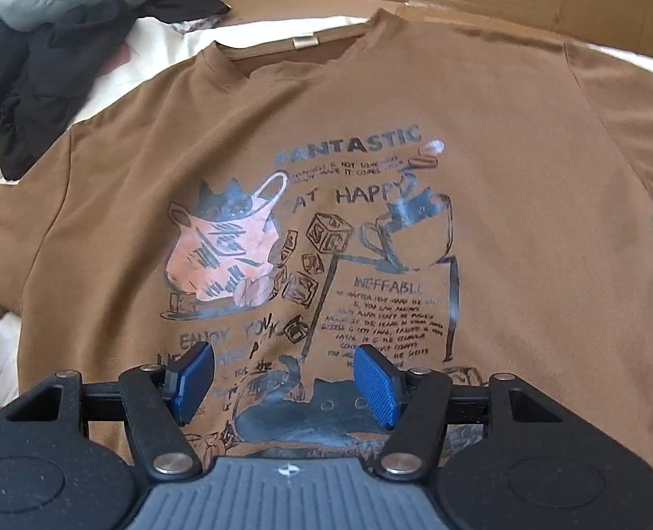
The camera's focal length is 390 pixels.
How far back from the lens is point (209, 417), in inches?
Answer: 8.2 inches
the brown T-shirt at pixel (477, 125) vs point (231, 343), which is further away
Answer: the brown T-shirt at pixel (477, 125)
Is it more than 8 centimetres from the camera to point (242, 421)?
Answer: yes
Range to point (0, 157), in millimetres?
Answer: 368 millimetres
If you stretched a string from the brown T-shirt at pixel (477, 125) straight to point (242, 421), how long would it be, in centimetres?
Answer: 26.8 centimetres
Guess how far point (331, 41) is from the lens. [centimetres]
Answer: 35.6 centimetres
